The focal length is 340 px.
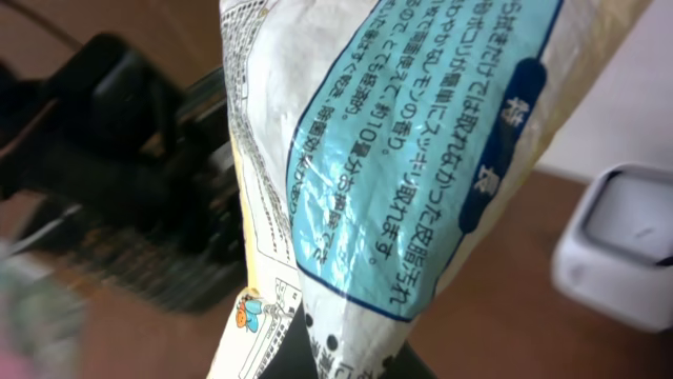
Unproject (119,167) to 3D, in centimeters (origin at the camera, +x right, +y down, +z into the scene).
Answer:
(-16.2, -1.5, 25.6)

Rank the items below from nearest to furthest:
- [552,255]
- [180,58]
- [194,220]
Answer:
[194,220] < [552,255] < [180,58]

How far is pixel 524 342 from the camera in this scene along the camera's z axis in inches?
13.31

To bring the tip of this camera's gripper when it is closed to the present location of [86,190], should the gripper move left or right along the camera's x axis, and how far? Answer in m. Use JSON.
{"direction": "left", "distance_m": 0.179}

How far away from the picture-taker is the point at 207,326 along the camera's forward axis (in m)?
0.566

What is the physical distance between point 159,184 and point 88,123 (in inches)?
2.66

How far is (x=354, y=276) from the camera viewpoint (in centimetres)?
6.6

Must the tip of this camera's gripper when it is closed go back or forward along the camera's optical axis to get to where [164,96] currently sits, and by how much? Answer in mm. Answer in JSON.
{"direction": "forward", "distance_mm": 155}

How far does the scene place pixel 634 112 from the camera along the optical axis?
32.5cm

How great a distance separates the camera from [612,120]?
0.347 m

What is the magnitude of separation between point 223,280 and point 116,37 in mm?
436

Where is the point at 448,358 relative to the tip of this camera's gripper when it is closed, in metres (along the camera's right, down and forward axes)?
(0.122, 0.146, 0.265)

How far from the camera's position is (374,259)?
6.5 centimetres

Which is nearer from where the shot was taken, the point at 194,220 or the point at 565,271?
the point at 194,220

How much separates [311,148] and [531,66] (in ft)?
0.155

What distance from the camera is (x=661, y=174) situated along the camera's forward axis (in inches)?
11.88

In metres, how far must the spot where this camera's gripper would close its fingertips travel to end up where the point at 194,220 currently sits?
0.227

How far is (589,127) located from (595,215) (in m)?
0.115

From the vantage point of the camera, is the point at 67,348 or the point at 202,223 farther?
the point at 67,348

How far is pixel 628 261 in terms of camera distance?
0.933 ft

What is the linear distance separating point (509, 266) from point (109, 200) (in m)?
0.413

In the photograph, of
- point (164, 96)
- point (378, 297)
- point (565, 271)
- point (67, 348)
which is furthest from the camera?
point (67, 348)

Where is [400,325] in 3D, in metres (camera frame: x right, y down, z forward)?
(0.012, 0.025, 0.063)

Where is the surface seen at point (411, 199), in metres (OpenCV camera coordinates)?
(0.015, 0.002, 0.065)

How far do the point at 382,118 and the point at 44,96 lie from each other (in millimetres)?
252

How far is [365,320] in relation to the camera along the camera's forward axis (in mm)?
63

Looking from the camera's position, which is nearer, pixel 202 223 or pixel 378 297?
pixel 378 297
